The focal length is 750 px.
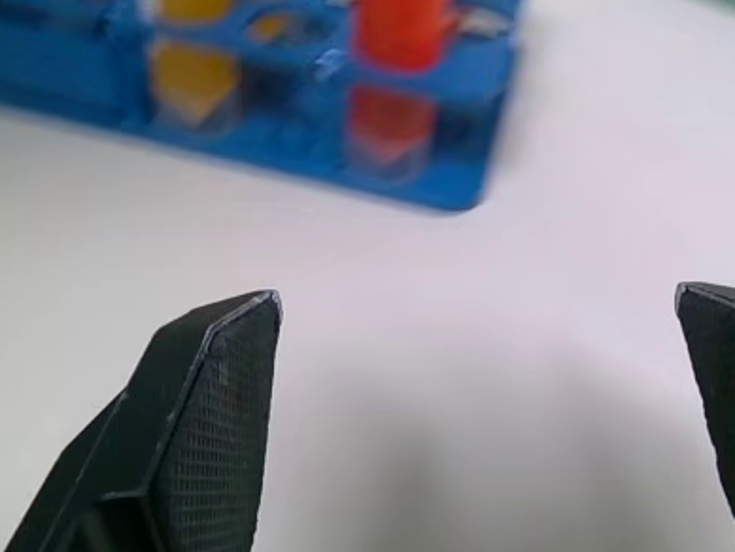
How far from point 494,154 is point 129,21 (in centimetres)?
13.0

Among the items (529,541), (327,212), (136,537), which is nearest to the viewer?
(136,537)

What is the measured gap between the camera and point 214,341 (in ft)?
0.26

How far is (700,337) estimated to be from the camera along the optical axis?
0.09 meters

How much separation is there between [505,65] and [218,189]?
4.01 inches

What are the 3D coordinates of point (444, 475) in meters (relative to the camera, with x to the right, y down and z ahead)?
(0.017, 0.044, 0.164)

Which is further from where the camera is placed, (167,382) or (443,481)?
(443,481)

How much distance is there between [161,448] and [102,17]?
0.21 m

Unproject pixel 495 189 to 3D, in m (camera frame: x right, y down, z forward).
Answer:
(0.045, -0.030, 0.259)

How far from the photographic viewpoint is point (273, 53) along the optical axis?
0.767ft

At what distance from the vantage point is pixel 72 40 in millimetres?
250

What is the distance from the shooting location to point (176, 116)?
262 mm

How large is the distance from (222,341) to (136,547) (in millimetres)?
24

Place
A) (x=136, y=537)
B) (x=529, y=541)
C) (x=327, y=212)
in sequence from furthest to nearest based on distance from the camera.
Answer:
(x=327, y=212) → (x=529, y=541) → (x=136, y=537)

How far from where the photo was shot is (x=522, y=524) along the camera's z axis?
15.6 centimetres

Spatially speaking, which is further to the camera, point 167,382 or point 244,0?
point 244,0

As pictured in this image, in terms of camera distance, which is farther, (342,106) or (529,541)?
(342,106)

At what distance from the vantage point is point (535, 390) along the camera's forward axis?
0.18 m

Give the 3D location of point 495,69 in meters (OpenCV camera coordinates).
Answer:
(0.041, -0.065, 0.238)

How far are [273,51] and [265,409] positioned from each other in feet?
0.54

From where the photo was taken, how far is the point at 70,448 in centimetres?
6.6

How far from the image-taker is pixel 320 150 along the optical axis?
0.861 ft

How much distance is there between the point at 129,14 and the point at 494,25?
12.2 centimetres
